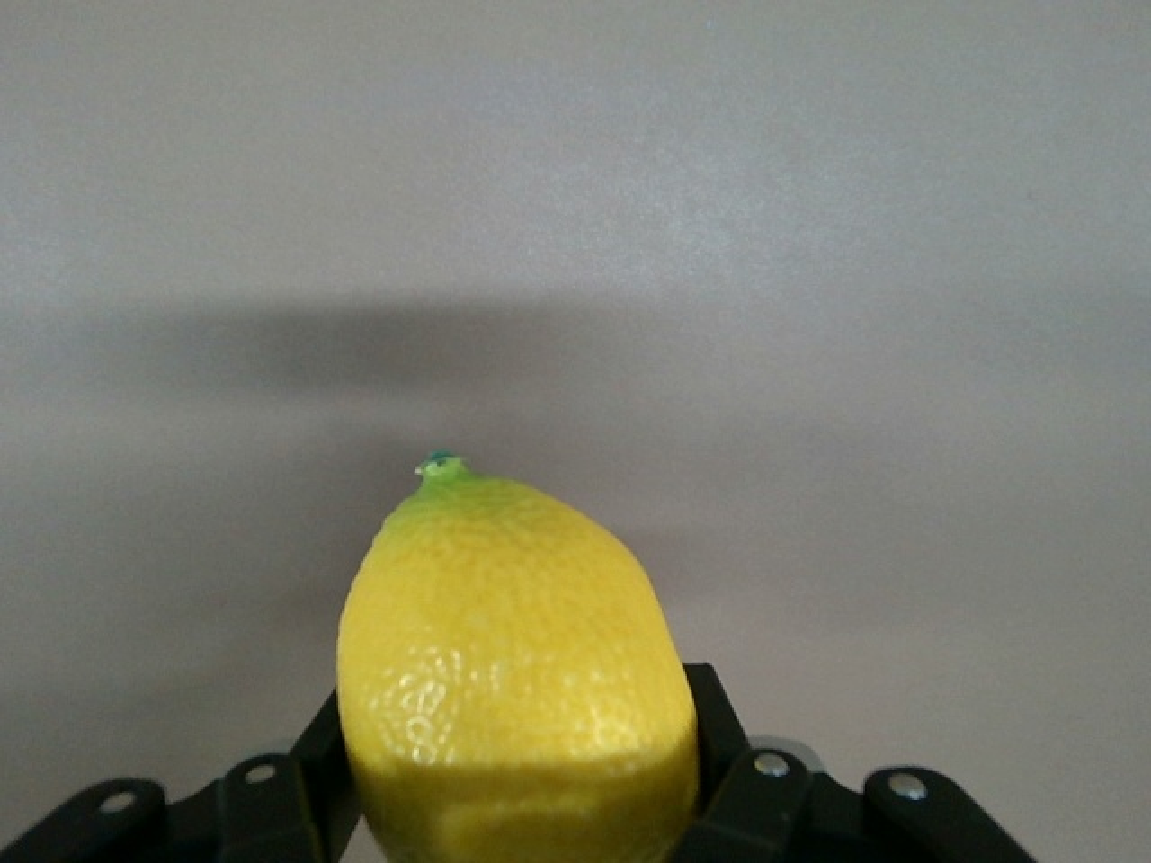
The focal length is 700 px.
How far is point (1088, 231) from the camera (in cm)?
23.7
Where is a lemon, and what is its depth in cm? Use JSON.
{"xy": [517, 711], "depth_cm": 10.2}
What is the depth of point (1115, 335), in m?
0.246
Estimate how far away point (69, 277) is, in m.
0.229
